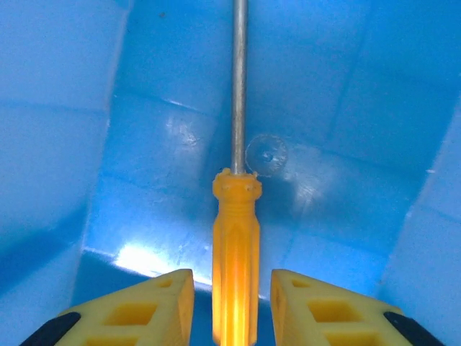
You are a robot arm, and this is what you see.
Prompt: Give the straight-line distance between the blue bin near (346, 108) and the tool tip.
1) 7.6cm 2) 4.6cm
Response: 1

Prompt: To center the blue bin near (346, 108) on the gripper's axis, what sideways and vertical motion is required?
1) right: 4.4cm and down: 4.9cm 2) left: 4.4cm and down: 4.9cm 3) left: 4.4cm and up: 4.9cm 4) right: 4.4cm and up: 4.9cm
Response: 4

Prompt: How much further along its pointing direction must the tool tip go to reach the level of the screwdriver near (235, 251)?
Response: 1.0cm

